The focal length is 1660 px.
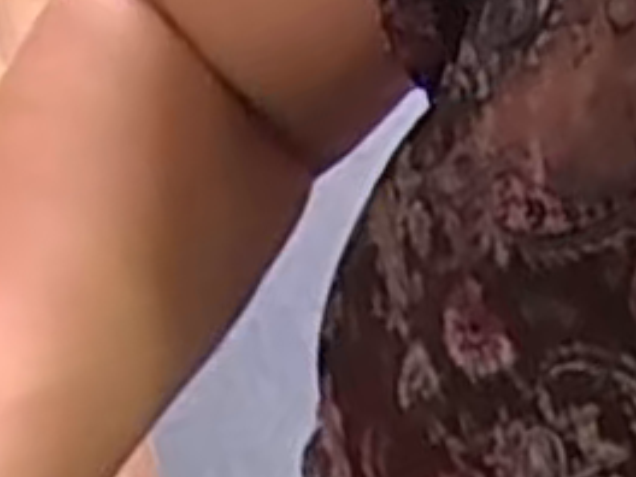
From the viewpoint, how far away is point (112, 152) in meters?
0.361

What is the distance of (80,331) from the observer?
344 mm

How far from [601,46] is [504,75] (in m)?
0.027

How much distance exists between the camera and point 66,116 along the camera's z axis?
368 mm

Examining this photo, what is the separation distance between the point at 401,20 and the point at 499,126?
5.3 centimetres

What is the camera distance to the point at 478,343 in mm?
294

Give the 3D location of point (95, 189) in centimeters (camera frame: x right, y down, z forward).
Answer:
(-4.8, -1.1, 35.6)

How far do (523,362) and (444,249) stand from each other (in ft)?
0.091

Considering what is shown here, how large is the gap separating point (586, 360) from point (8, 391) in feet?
0.391

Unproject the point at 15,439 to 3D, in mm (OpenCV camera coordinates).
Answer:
(-60, 40, 328)

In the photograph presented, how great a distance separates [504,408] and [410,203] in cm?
4.4

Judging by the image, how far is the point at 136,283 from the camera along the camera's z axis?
358 mm

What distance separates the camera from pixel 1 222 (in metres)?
0.359

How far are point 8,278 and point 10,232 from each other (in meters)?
0.013

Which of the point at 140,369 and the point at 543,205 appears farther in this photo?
the point at 140,369

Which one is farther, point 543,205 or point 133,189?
point 133,189

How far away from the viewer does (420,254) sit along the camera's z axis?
0.312 meters

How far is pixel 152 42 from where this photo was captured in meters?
0.376

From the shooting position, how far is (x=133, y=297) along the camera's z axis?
14.07 inches

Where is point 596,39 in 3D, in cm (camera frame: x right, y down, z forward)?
(4.3, -3.1, 25.7)
